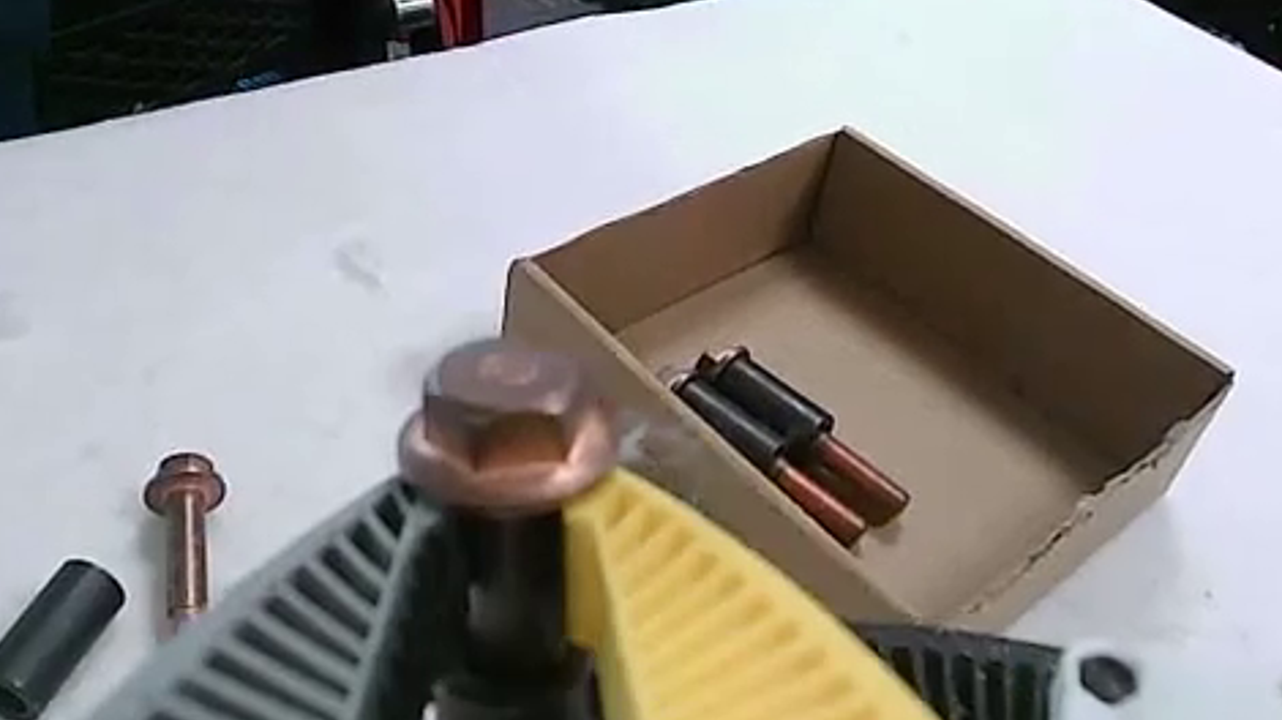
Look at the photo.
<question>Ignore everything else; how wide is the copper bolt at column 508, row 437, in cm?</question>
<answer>The physical width of the copper bolt at column 508, row 437 comes out to 1.9 centimeters.</answer>
